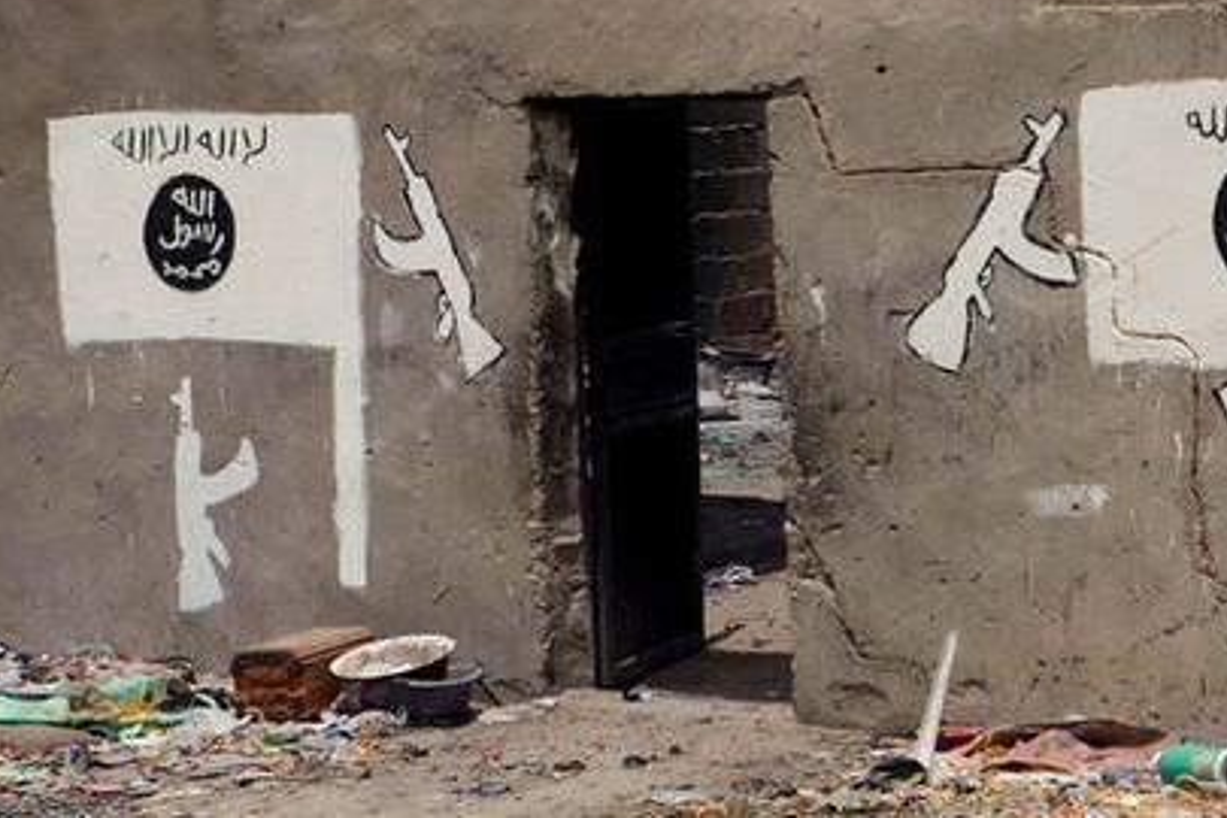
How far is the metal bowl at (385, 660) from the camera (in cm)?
976.6
